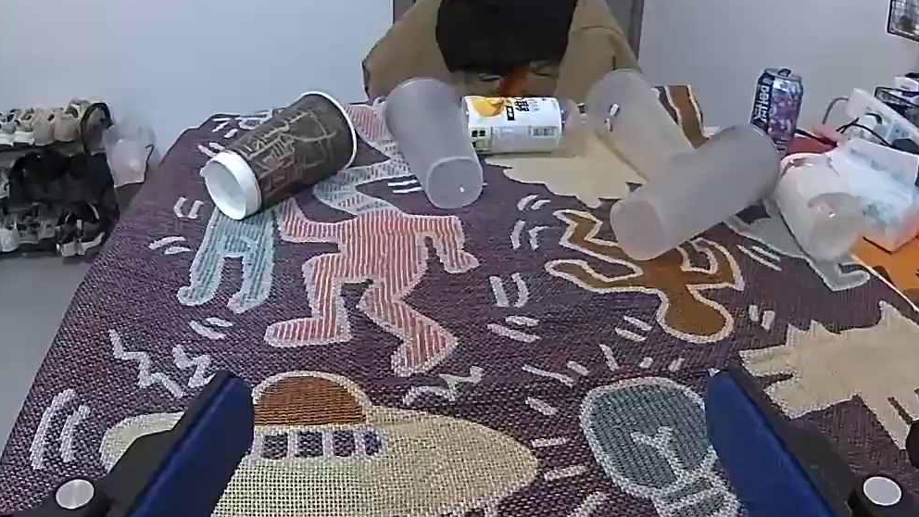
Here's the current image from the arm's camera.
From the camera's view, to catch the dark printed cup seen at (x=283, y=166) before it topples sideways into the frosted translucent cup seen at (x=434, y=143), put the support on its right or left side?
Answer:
right
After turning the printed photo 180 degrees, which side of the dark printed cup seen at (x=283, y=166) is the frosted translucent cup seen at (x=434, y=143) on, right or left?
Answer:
left
